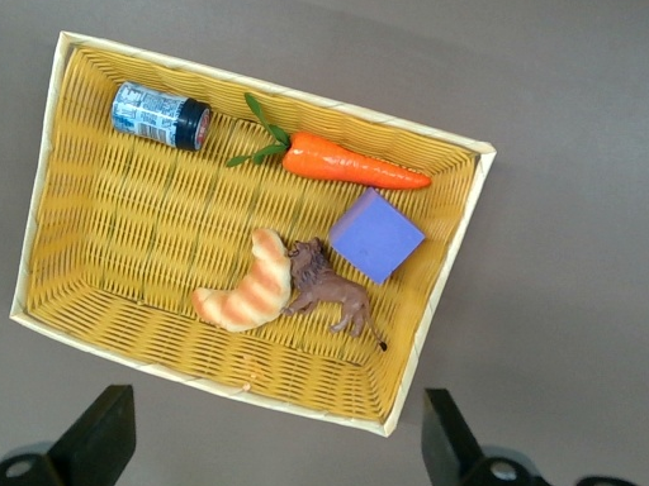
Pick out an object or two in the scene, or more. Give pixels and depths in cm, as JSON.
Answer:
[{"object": "yellow basket", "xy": [275, 93], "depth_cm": 41.0}]

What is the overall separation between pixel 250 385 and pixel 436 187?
26.4cm

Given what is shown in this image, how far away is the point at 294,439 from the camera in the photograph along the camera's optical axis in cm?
55.9

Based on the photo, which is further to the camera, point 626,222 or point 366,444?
point 366,444

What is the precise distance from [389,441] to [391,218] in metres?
0.27

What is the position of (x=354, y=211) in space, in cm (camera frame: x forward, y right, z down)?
(46.0, 2.8, -2.9)

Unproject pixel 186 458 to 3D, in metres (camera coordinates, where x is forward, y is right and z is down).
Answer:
(0.568, -0.158, 0.247)

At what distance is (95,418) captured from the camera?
5.02 inches

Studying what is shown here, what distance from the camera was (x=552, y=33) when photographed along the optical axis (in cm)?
46.2

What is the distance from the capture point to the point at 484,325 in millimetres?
524

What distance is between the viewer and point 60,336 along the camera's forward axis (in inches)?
18.66

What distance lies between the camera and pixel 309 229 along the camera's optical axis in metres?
0.50

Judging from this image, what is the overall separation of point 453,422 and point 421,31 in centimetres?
42.3

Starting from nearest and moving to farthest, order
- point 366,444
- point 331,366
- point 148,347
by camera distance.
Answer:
point 148,347 → point 331,366 → point 366,444

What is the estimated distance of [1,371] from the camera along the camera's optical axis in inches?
21.69

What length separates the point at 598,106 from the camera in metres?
0.47

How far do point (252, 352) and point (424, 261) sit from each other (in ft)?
0.66

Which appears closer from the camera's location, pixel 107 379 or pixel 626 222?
pixel 626 222
